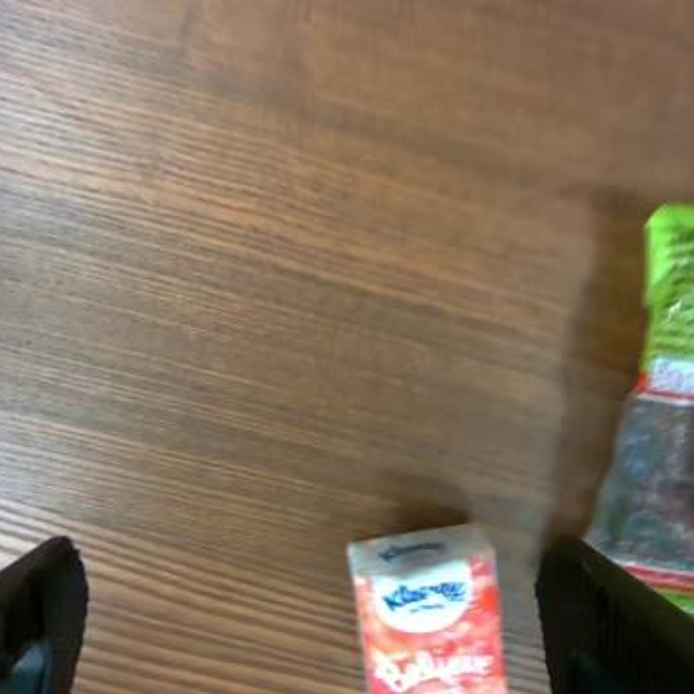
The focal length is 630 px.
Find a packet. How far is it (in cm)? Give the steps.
Position in the image: (423, 571)
Edges: (359, 625), (498, 607)
Size in the image = √((498 - 359)² + (625 - 607)²) = 140 px
Actual size ≈ 5.3 cm
Depth = focal length · actual size / size in the image = 630 · 5.3 / 140 = 23.9 cm
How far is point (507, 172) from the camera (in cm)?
22.9
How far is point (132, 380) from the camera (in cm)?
24.1
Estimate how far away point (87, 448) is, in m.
0.25
